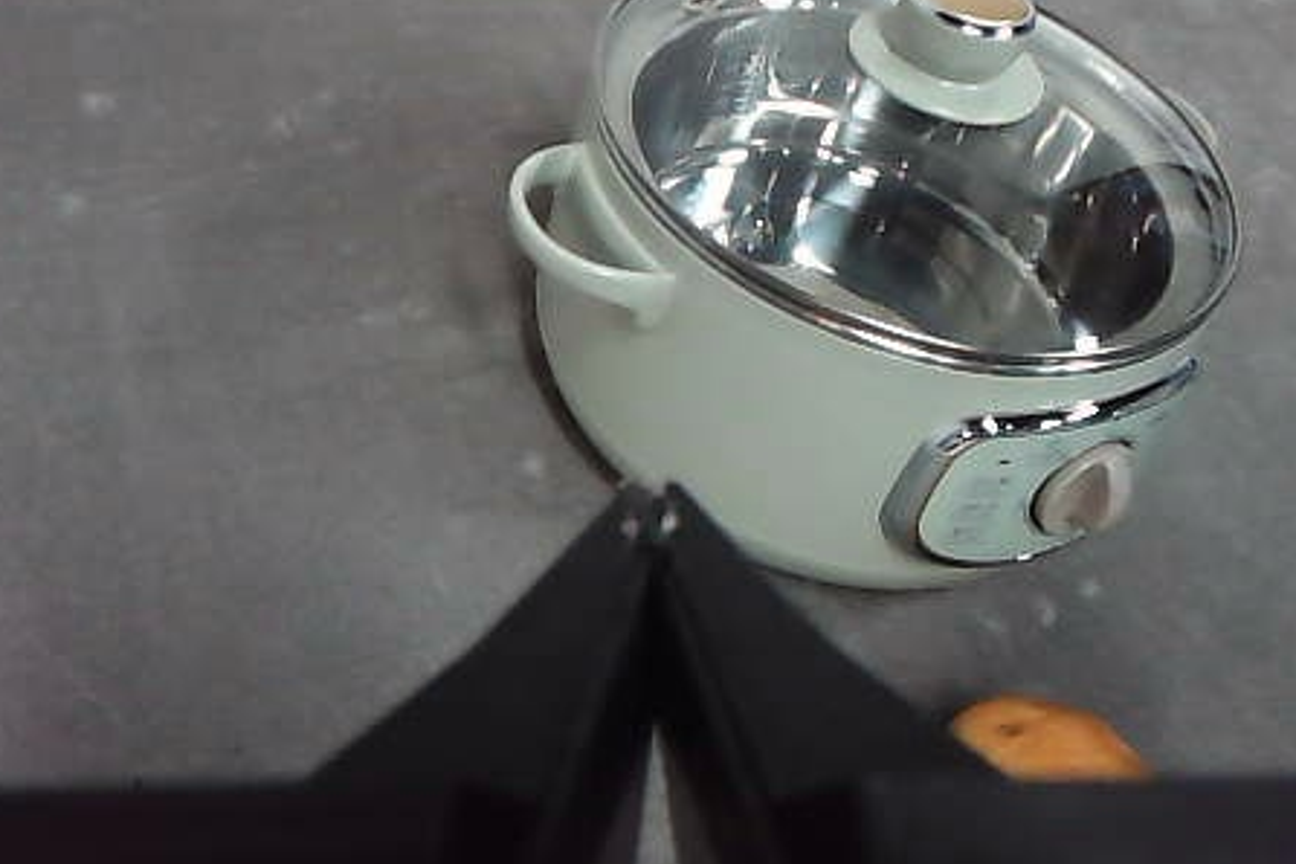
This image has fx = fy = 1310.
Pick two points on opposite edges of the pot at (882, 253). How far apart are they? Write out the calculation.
True span ≈ 22.0 cm
Opposite edges: (592, 94), (1158, 436)
Span in pixels = √((1158 - 592)² + (436 - 94)²) = 661 px
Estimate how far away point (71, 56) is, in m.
0.62
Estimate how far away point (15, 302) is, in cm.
50.7
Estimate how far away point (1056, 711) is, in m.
0.42
